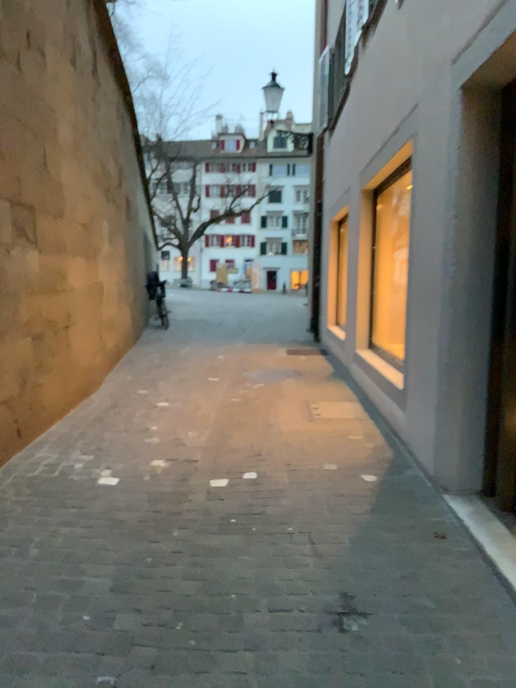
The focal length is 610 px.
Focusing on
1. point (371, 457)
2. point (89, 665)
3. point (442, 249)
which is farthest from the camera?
point (371, 457)

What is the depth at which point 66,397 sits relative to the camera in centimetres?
489

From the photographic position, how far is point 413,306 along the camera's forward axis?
11.1 ft

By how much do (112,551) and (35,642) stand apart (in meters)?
0.64

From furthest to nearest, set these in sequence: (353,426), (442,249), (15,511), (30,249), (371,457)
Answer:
(353,426)
(30,249)
(371,457)
(442,249)
(15,511)

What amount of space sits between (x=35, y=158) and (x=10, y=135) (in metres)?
0.42

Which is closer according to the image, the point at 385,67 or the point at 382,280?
the point at 382,280

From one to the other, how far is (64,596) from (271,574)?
2.62 feet

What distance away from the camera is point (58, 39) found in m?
4.89

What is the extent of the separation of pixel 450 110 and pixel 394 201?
1.06 m

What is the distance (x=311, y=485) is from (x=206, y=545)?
885 mm

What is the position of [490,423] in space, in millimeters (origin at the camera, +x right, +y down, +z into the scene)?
(1162, 395, 3050)

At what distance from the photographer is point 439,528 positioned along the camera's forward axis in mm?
2831

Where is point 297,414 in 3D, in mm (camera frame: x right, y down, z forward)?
(320, 574, 4960)

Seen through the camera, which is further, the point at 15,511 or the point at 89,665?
the point at 15,511

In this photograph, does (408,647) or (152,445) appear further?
(152,445)

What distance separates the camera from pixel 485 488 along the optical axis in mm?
3087

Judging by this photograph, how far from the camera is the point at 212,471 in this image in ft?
12.0

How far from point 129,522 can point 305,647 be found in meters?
1.23

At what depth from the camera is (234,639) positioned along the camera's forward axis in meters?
2.03

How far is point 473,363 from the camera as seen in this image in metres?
3.14

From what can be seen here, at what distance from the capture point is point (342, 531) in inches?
111

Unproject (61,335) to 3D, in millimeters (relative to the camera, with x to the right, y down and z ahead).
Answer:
(-1551, -72, 4777)
